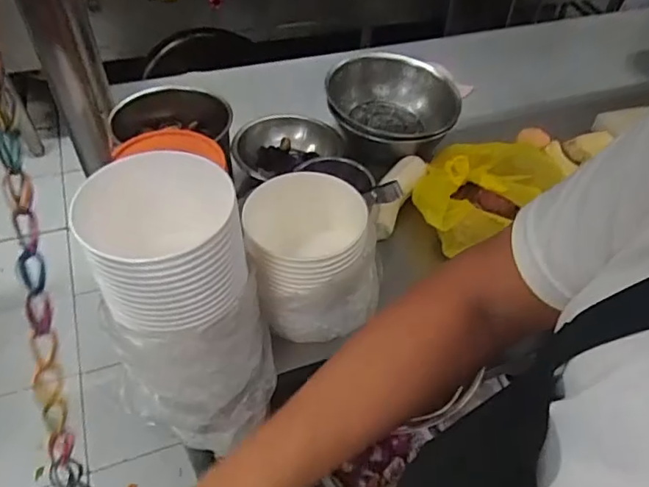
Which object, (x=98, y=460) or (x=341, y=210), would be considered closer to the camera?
(x=341, y=210)

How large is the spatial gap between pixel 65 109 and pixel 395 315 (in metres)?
0.369

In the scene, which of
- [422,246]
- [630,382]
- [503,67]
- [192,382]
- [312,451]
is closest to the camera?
[630,382]

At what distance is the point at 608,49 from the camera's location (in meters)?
1.448

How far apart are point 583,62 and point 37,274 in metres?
1.466

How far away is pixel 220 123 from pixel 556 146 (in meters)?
0.574

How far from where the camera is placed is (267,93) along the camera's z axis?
120.4cm

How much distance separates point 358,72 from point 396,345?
68.5cm

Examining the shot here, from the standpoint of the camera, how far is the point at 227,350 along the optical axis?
56.6 cm

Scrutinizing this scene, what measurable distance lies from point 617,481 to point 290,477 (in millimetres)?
209

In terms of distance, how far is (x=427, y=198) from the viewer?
31.37 inches

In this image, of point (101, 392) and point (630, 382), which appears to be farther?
point (101, 392)

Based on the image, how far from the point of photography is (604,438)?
0.817 feet

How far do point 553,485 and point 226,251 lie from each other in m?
0.343

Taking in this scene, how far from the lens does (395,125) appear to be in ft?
3.275

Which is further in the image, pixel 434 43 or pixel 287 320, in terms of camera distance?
pixel 434 43

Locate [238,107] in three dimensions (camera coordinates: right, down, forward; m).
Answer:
(-0.193, -0.305, 1.241)

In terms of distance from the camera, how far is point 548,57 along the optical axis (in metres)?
1.374

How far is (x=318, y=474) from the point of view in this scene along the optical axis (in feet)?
1.245

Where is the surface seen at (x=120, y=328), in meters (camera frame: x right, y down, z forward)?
(-0.193, 0.081, 0.530)

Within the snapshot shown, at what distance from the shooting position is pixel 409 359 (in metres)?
0.403

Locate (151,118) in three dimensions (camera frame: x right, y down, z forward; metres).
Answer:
(-0.280, -0.202, 0.898)

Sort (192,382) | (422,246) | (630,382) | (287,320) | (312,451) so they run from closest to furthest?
(630,382) < (312,451) < (192,382) < (287,320) < (422,246)
